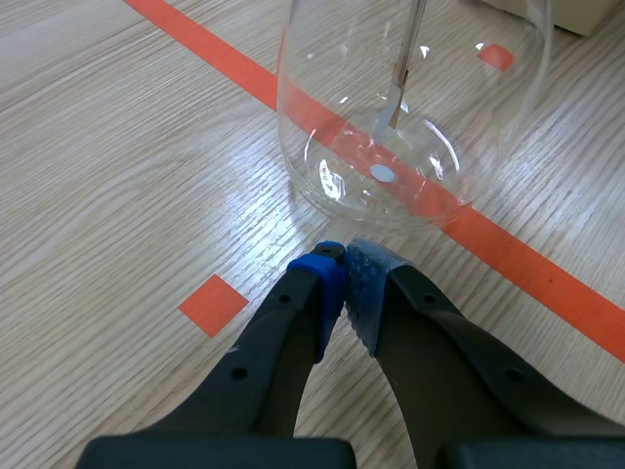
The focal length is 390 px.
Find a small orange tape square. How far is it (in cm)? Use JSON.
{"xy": [213, 304], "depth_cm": 15.2}
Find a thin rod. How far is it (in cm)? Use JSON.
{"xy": [409, 50], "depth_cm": 13.0}
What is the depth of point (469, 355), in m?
0.07
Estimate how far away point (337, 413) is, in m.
0.13
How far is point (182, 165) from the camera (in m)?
0.19
